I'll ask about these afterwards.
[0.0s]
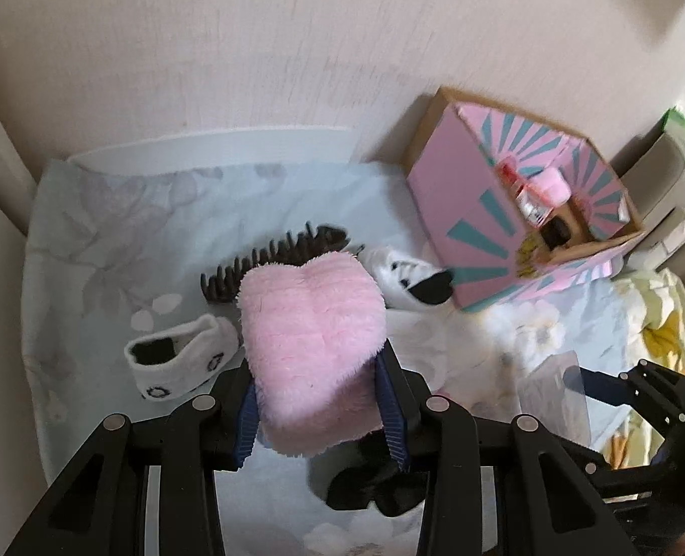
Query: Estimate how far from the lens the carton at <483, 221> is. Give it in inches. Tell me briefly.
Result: Its depth is about 8.7 inches.
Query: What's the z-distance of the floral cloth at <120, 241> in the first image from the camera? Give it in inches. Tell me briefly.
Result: 8.5 inches, roughly.
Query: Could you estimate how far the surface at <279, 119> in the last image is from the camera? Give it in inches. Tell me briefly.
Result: 9.6 inches from the camera.
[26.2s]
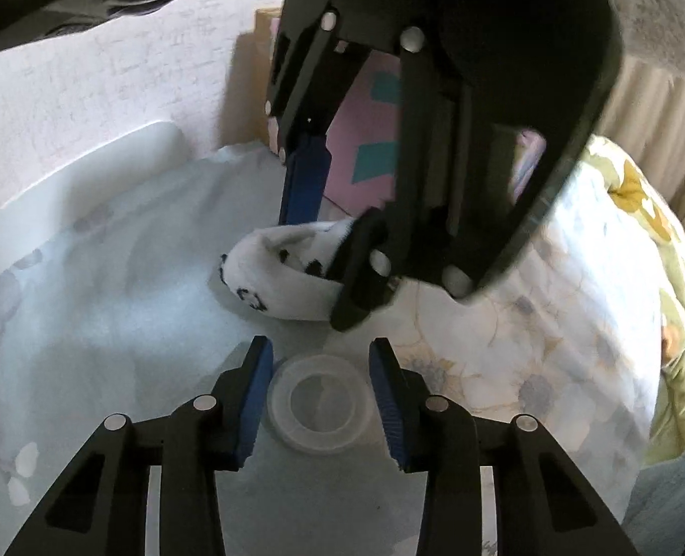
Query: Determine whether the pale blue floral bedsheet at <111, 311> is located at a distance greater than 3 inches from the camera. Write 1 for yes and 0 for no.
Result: 1
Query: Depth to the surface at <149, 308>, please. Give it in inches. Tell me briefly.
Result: It's about 5.7 inches away.
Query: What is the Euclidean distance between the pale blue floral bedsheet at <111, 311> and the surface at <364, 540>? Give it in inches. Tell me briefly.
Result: Around 7.0 inches.
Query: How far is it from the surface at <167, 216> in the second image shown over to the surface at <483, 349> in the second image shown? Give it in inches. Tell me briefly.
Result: Close to 8.6 inches.
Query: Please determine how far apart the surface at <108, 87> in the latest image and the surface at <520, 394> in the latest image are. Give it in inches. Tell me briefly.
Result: Best guess: 12.2 inches.
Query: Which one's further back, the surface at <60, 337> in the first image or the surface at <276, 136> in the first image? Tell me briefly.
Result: My answer is the surface at <276, 136> in the first image.
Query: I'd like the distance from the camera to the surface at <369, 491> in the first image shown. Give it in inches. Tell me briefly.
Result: The camera is 6.1 inches from the surface at <369, 491> in the first image shown.
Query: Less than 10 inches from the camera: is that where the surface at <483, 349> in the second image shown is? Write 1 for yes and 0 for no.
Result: 1
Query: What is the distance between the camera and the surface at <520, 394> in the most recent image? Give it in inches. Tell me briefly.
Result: Roughly 6.0 inches.
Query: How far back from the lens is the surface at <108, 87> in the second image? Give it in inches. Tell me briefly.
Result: That's 4.7 inches.
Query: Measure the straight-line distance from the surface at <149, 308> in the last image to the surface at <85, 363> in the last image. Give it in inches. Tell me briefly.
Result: About 2.0 inches apart.
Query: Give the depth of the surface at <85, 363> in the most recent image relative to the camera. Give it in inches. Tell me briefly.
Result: Its depth is about 4.7 inches.
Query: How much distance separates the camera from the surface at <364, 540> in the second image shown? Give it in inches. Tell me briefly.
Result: It's 4.0 inches away.
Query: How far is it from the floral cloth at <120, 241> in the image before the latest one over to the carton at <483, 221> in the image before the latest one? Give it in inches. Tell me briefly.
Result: ~11.7 inches
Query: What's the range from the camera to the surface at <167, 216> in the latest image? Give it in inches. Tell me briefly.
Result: Estimated at 7.1 inches.
